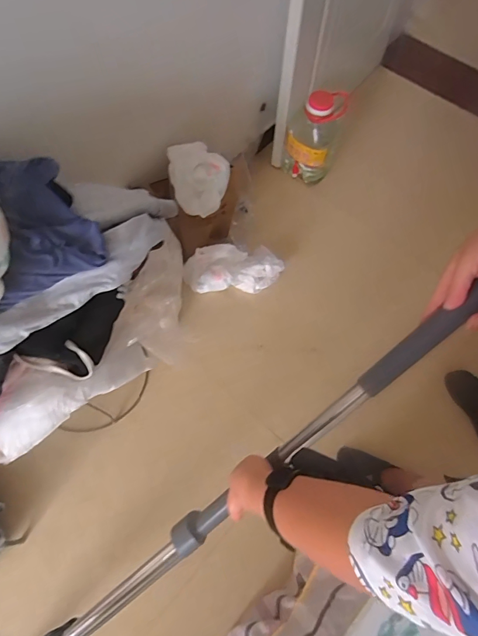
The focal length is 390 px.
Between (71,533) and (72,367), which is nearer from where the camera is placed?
(72,367)

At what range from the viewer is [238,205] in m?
1.35

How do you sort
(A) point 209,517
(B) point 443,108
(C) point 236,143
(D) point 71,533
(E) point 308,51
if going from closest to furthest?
(A) point 209,517, (D) point 71,533, (E) point 308,51, (C) point 236,143, (B) point 443,108

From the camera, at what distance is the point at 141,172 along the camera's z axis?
3.601 feet

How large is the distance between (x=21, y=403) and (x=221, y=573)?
67.2 centimetres

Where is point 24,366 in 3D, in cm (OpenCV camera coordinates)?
(-37.8, 8.5, 69.1)

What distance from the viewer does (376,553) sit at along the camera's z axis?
10.40 inches

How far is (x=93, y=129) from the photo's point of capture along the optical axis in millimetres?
916

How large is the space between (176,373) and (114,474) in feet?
1.05

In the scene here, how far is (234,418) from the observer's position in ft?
3.79

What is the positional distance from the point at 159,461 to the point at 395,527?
3.091 ft

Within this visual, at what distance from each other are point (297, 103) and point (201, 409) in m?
1.02

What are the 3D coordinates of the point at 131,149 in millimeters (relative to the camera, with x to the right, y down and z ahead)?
(-282, -444, 1029)

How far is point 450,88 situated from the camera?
1.75m

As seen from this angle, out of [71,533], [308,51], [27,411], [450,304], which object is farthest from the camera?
[308,51]

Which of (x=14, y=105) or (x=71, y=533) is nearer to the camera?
(x=14, y=105)

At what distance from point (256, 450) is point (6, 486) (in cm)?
69.0

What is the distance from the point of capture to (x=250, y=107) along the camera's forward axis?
1.32m

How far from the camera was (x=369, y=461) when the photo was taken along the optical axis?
108.5 centimetres

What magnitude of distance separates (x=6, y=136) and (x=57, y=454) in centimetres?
79.7

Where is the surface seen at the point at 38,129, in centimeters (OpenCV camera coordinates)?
(-42.2, -39.9, 82.6)

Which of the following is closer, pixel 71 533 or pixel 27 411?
pixel 27 411

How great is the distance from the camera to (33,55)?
0.68 m
